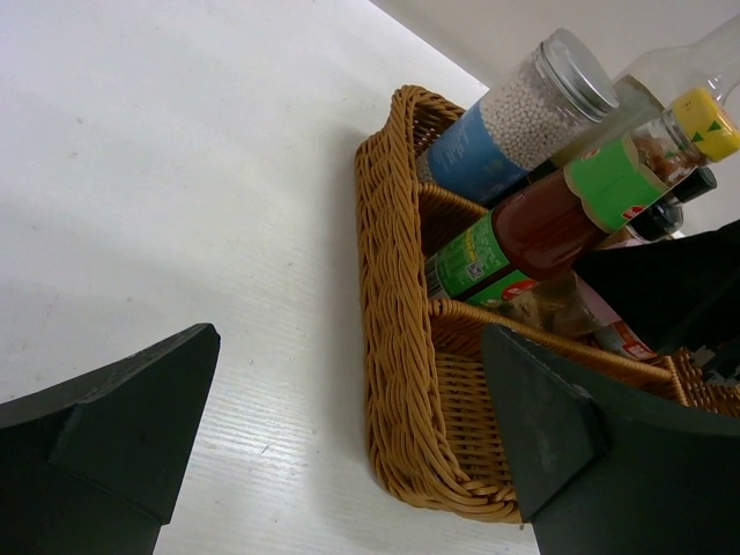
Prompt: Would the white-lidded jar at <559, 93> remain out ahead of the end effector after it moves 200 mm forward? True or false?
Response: False.

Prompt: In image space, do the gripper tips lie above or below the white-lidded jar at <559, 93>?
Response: Below.

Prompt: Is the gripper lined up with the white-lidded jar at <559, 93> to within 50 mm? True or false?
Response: False.

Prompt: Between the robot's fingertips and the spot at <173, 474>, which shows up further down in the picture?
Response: The spot at <173, 474>.

